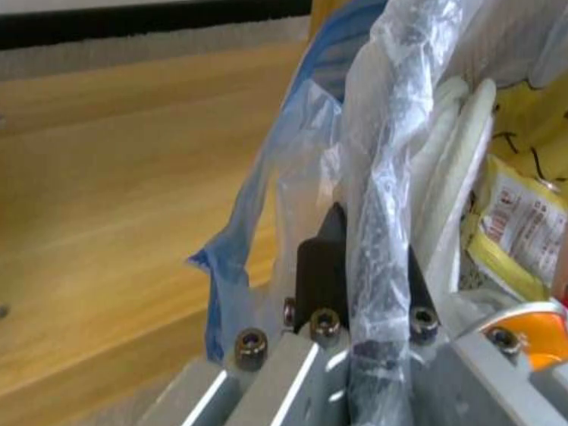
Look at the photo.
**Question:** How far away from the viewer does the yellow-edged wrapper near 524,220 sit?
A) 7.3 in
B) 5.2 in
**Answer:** A)

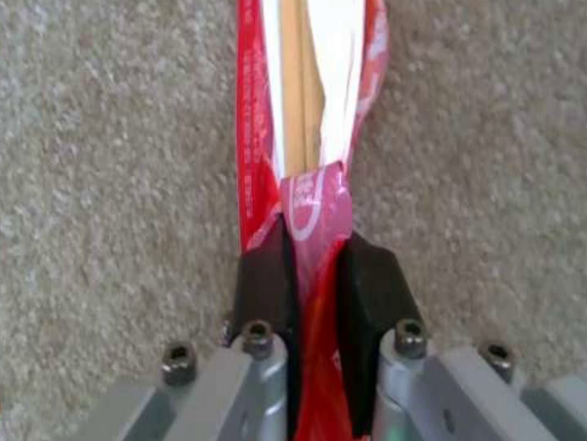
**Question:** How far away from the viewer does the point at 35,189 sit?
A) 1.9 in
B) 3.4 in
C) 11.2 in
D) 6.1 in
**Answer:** D)

